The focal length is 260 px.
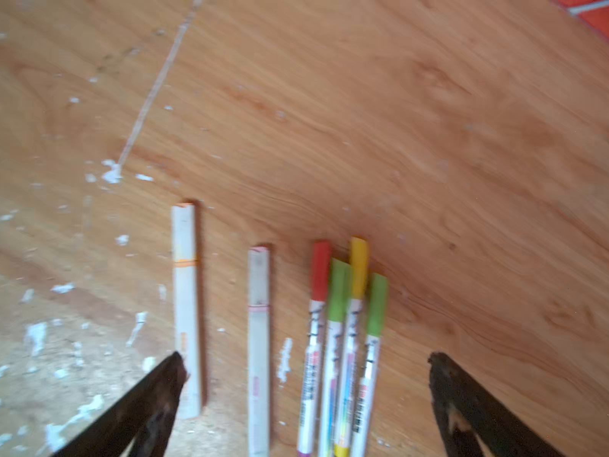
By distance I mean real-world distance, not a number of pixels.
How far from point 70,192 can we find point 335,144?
0.638 feet

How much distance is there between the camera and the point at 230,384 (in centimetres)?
18.1

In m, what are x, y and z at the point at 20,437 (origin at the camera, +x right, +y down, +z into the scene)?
(-0.172, 0.119, 0.160)

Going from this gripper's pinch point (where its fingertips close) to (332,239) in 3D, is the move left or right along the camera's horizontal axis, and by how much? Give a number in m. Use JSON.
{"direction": "right", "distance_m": 0.022}

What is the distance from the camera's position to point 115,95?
0.187 meters

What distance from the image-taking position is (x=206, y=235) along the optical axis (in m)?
0.188

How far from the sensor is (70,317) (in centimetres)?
17.0

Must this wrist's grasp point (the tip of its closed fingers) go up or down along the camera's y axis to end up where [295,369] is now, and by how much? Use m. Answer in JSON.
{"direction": "down", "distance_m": 0.048}

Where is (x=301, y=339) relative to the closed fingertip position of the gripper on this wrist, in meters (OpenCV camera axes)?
(-0.002, 0.028, 0.095)

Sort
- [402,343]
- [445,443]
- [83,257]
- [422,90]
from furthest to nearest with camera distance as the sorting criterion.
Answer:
1. [422,90]
2. [402,343]
3. [83,257]
4. [445,443]

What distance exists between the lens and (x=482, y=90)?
0.782ft

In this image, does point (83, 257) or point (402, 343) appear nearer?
point (83, 257)

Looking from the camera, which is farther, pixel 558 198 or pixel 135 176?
pixel 558 198

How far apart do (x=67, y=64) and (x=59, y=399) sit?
21.3 cm

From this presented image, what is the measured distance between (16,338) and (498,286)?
354 mm

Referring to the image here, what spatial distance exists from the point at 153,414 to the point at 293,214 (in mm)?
140

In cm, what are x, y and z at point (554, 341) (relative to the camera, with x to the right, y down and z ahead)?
(21.9, 9.2, 22.5)

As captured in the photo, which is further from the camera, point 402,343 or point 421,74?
point 421,74

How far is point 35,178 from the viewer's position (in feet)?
0.571

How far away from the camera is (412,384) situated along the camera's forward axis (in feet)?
0.658

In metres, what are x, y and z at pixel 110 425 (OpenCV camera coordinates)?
(-0.048, 0.046, 0.065)

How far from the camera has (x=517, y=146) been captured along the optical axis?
0.239 m

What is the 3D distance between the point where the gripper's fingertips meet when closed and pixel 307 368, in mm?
97

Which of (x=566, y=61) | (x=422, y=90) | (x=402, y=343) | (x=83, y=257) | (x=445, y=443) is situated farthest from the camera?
(x=566, y=61)

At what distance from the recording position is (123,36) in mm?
191

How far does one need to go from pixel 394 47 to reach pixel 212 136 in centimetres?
17.9

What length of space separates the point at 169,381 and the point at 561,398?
12.17 inches
